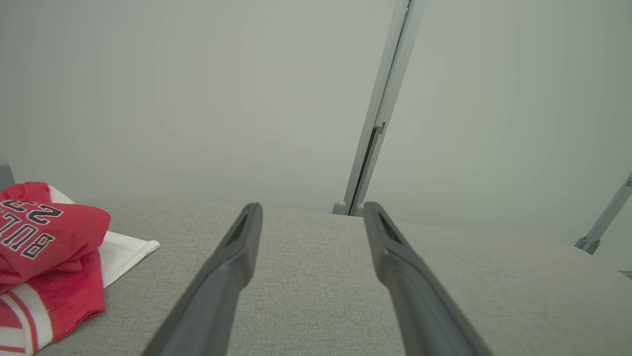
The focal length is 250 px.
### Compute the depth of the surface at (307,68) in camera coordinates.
654mm

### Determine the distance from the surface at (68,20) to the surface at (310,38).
546mm

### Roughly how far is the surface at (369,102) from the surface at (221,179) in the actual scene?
472mm

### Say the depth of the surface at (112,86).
621mm

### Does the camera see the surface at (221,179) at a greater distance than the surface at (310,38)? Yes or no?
yes

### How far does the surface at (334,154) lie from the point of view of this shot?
753mm

